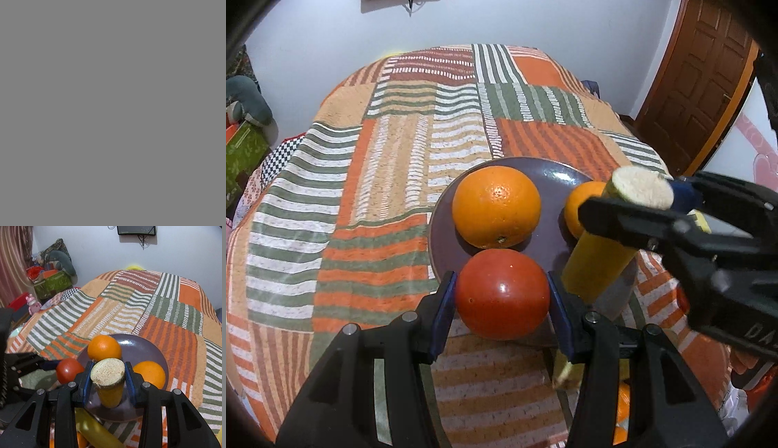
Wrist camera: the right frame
The red tomato @ (x=502, y=293) is roughly 1.8 inches across.
Between the red tomato @ (x=502, y=293) and the dark purple plate @ (x=551, y=175), the lens is nearest to the red tomato.
